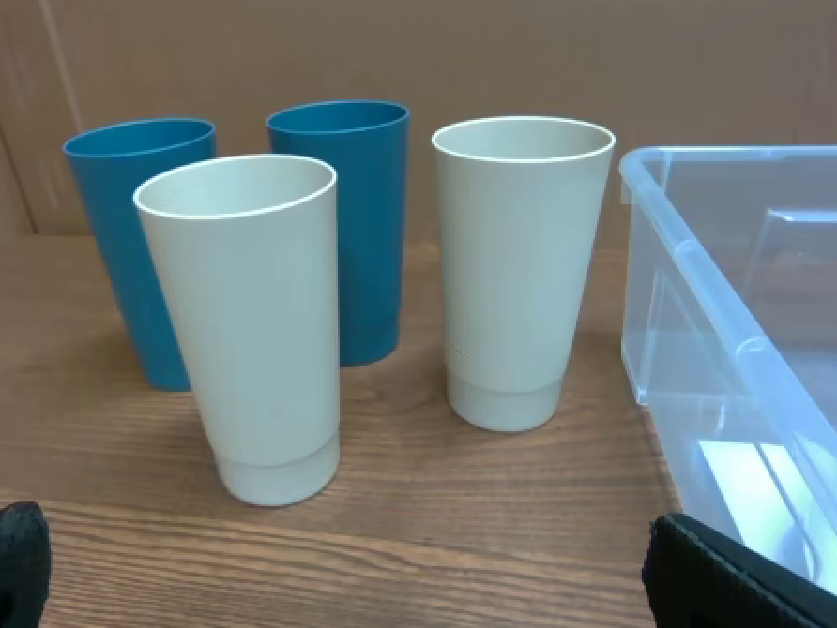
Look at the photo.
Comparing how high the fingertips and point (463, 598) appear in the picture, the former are higher.
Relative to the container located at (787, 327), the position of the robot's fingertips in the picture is lower.
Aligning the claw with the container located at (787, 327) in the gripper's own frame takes 291 mm right and 111 mm down.
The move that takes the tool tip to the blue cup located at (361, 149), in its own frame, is 4 mm right, 6 mm up and 288 mm forward.
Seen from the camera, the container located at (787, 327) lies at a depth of 404 mm.
